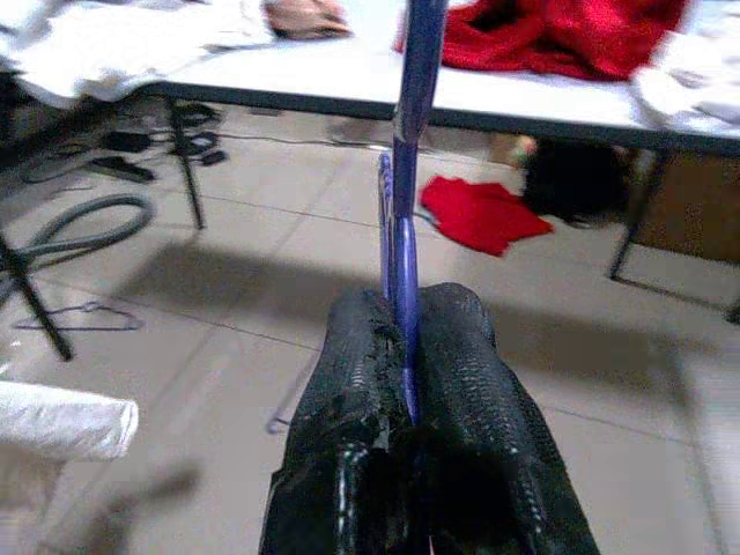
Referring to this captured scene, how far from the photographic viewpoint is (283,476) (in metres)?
0.057

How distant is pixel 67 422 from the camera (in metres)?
0.459

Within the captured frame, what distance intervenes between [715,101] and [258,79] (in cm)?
43.9

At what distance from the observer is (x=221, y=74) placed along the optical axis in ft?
1.733

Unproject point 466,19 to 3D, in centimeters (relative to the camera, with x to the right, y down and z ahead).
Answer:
(11.6, -30.8, 55.8)

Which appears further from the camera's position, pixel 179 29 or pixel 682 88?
pixel 179 29

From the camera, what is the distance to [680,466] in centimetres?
91.5

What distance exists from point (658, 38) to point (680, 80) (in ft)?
0.248

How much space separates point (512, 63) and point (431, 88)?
1.707ft

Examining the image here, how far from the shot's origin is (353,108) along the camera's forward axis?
0.468 meters

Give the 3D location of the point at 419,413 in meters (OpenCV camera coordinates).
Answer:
(0.007, 0.019, 0.066)

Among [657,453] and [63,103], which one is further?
[657,453]

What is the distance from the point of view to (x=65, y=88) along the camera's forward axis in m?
0.520

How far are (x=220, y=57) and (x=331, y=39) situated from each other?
0.162m

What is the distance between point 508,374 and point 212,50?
0.632m

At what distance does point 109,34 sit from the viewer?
52.0 cm

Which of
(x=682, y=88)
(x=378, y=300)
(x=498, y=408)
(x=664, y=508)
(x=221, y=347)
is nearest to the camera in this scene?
(x=498, y=408)

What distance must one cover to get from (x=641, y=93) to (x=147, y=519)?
0.980 m

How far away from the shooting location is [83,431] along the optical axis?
0.468 metres

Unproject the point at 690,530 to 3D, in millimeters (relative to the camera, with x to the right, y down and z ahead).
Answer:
(567, 447, 831)

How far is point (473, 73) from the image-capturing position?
1.735 ft

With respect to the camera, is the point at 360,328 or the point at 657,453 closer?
the point at 360,328

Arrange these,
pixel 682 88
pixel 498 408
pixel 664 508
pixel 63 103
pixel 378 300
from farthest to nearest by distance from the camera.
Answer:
pixel 664 508, pixel 63 103, pixel 682 88, pixel 378 300, pixel 498 408
